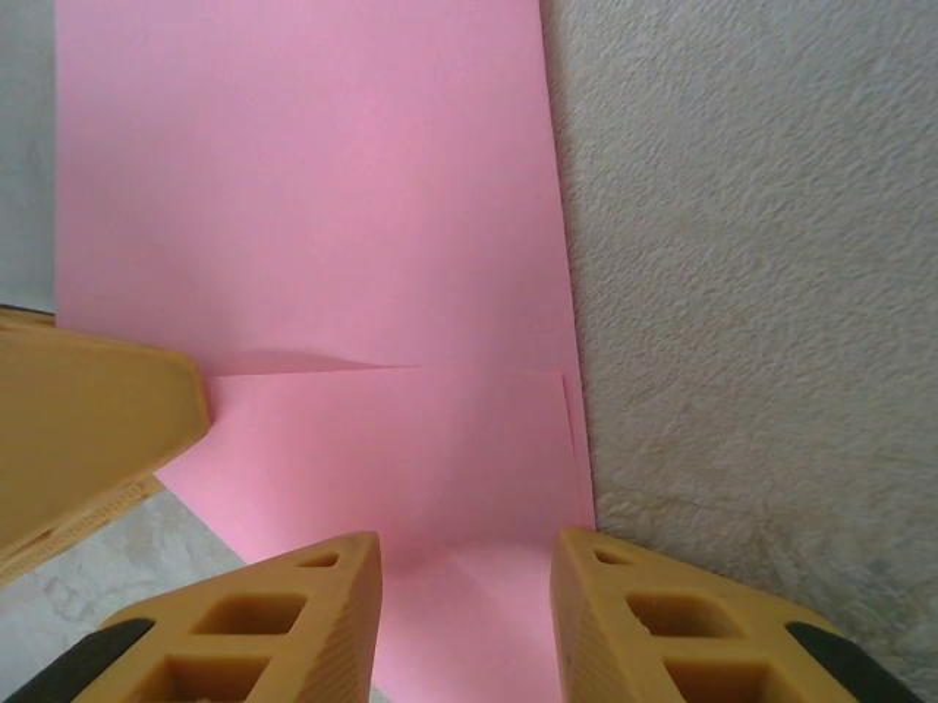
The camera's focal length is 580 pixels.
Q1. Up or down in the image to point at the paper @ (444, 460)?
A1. Move up in the image.

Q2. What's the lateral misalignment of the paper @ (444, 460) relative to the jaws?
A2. It comes to 0.4 cm to the left.

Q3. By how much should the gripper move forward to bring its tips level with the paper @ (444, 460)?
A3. 1.1 cm in the pointing direction.

